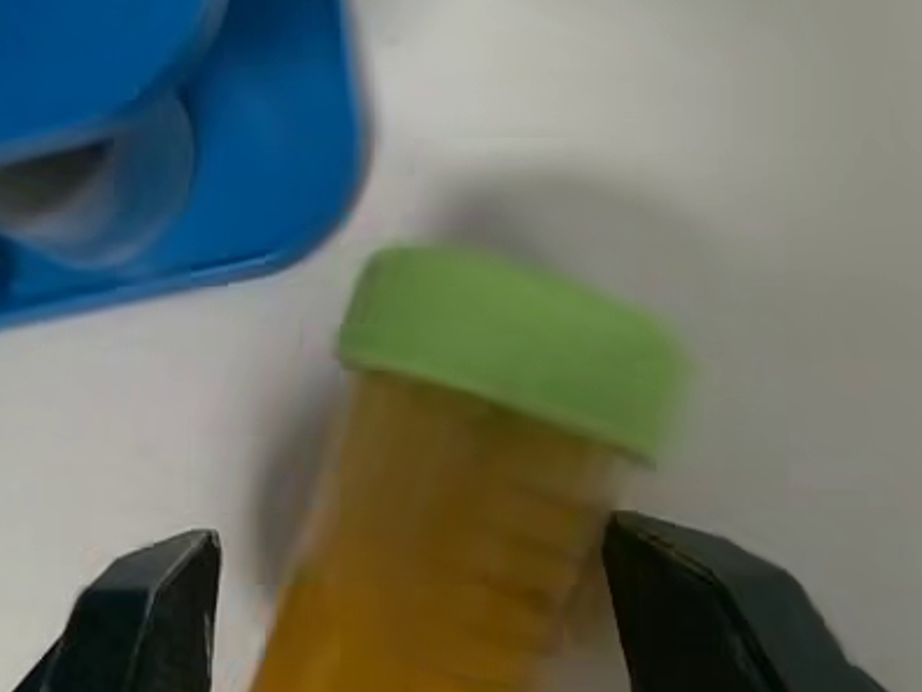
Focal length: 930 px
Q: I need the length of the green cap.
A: 3.3 centimetres
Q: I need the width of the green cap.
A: 1.3 centimetres
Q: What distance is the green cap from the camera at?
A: 8.5 centimetres
